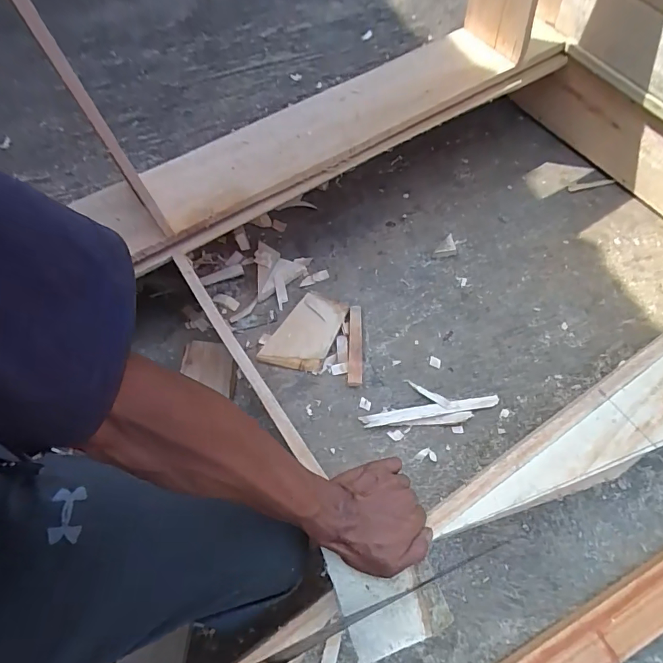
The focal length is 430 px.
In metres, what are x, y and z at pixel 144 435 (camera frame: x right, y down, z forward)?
(-0.122, 0.069, 0.286)

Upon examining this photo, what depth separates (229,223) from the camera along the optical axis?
664 millimetres

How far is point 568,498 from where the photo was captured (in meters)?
0.609

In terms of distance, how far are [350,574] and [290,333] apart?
0.412 metres

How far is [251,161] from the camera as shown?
0.708 m

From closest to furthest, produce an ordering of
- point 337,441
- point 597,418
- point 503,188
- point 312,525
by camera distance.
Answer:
point 312,525 → point 597,418 → point 337,441 → point 503,188

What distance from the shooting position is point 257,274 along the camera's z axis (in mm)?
804

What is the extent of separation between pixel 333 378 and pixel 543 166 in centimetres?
65.8

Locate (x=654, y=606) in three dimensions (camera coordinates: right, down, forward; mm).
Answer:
(410, 350, 511)

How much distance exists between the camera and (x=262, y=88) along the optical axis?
102.2 cm

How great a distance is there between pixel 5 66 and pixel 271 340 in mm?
930

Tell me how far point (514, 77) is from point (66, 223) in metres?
0.825

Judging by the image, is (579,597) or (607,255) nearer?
(579,597)

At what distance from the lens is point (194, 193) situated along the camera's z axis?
66.1 centimetres

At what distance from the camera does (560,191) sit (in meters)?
0.895

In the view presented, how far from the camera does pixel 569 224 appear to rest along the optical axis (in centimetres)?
83.5

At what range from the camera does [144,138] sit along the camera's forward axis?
3.105ft

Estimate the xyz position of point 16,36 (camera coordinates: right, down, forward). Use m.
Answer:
(-0.708, -0.663, 1.041)

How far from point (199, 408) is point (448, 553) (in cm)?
47.3

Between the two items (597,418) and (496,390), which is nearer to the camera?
(597,418)

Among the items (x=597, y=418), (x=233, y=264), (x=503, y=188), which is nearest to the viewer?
(x=597, y=418)

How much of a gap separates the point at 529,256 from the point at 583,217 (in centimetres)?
15.9
